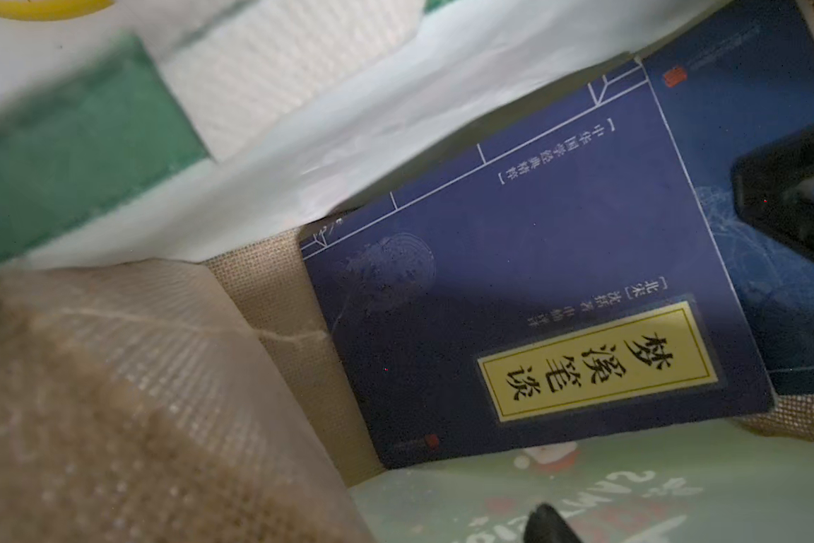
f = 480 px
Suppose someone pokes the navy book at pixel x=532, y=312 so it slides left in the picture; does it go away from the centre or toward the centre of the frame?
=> Toward the centre
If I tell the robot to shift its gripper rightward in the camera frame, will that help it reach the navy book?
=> Yes
